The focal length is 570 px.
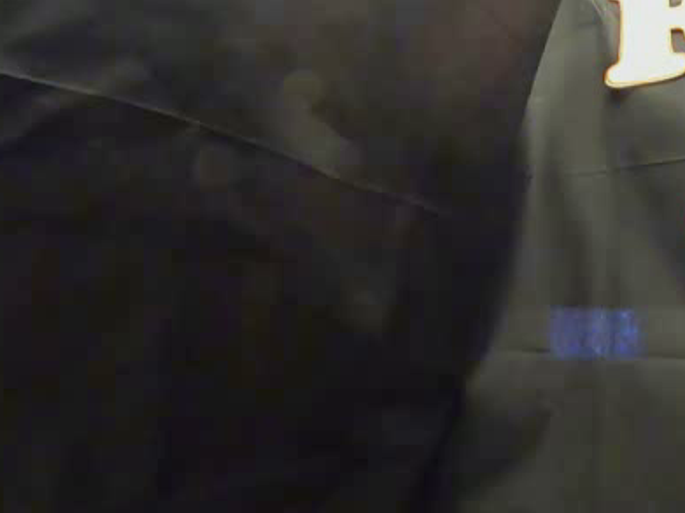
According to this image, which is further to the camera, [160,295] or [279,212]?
[279,212]

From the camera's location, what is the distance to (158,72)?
0.43 meters

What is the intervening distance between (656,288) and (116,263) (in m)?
0.75

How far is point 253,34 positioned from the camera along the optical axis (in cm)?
51.0

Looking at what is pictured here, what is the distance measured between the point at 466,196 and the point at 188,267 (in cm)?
48.3

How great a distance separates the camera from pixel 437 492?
81.6 cm

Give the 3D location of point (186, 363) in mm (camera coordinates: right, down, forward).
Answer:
(-143, 96, 471)

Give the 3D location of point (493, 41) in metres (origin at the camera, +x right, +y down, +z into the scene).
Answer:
(0.212, -0.408, 0.841)

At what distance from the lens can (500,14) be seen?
84.7 centimetres

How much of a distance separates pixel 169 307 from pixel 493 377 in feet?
2.11

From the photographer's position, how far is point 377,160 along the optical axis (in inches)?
26.30

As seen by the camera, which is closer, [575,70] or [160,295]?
[160,295]

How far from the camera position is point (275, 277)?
1.828 feet

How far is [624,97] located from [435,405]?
69.7cm

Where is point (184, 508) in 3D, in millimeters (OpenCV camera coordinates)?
(-168, 240, 454)

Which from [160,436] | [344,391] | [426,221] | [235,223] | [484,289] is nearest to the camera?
[160,436]

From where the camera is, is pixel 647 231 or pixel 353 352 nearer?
pixel 353 352

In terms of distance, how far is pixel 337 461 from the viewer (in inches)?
24.38

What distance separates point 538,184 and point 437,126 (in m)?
0.30

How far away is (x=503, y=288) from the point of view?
36.81 inches

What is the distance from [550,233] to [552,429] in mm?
391

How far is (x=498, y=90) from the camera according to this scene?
86.7 cm

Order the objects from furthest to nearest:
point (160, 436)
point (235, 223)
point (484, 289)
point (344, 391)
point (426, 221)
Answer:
point (484, 289) → point (426, 221) → point (344, 391) → point (235, 223) → point (160, 436)
